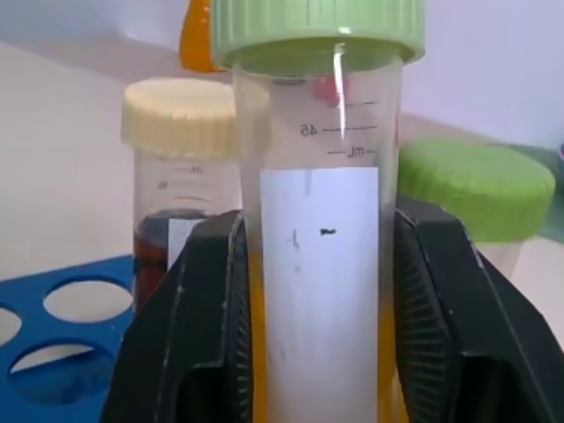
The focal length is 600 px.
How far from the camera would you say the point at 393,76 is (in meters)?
0.090

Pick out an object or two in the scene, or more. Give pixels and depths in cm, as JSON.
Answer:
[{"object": "green cap", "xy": [316, 8], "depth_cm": 8.0}]

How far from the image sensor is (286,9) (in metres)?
0.081

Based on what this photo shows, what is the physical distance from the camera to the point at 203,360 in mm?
65

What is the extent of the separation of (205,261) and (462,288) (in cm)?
3.5

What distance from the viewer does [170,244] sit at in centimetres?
15.3

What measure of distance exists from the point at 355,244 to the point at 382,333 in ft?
0.050

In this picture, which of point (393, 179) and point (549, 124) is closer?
point (393, 179)

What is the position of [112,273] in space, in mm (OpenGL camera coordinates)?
(-58, -21, -200)

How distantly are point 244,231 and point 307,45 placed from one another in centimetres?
3.1

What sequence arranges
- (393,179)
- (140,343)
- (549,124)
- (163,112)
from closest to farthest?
1. (140,343)
2. (393,179)
3. (163,112)
4. (549,124)

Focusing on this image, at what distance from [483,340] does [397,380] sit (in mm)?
29

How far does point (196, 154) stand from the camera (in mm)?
142

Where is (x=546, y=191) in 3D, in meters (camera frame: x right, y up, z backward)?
(0.051, 0.004, -0.116)

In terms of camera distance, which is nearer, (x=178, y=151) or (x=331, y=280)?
(x=331, y=280)

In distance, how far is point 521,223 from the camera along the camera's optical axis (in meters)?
0.114

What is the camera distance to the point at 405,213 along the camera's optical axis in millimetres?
95

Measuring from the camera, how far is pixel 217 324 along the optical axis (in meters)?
0.070
